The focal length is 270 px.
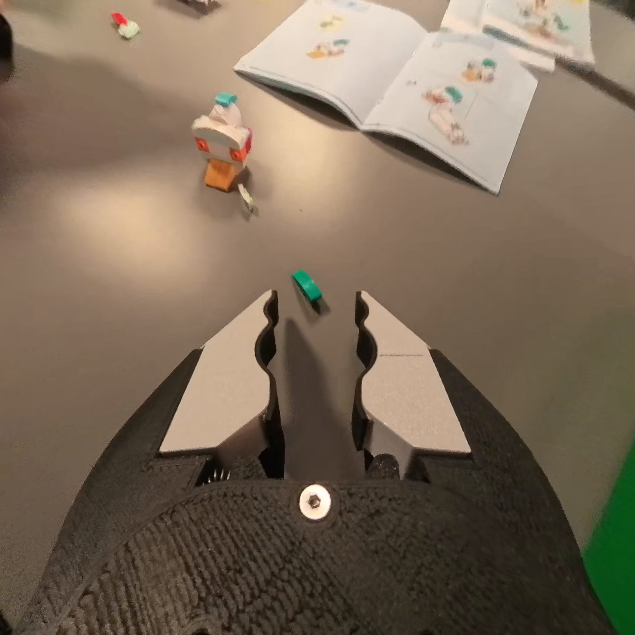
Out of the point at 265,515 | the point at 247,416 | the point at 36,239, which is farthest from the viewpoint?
the point at 36,239

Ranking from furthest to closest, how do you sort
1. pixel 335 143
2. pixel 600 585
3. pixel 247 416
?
pixel 335 143
pixel 600 585
pixel 247 416

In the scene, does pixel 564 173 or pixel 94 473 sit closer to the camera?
pixel 94 473

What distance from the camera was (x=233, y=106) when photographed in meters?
0.171

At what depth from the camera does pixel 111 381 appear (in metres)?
0.143

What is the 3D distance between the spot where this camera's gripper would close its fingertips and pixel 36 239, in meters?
0.177

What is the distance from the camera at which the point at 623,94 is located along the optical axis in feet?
0.919

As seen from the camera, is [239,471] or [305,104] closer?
[239,471]

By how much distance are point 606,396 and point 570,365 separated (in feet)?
0.086

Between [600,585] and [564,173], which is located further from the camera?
[564,173]

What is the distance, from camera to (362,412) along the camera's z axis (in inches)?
2.83

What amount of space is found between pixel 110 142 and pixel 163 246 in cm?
10.0

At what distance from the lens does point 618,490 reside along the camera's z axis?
0.471 ft

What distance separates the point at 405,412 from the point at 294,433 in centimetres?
8.9

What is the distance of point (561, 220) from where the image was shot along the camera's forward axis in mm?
214

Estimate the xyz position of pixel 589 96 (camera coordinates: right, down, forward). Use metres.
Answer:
(0.279, -0.227, 0.273)

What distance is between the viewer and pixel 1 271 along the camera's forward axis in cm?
15.6

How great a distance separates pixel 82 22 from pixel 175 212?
22.3 centimetres

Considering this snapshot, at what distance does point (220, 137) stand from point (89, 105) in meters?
0.127

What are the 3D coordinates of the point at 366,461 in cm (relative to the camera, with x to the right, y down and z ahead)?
(2.6, 7.7, 14.2)

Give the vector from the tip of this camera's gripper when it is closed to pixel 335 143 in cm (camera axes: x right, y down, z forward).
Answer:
(1.5, -12.8, 6.4)

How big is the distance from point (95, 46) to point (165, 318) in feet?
0.851

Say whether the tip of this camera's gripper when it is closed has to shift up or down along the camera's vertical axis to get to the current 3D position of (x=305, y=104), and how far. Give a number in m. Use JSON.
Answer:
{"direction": "up", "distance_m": 0.170}

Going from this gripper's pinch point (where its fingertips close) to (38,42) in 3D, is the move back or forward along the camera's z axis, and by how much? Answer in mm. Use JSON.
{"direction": "forward", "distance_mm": 67}

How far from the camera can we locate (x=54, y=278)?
6.20 inches

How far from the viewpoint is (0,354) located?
5.57 inches

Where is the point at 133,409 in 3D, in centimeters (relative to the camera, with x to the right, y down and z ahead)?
(-9.6, 4.8, 13.9)
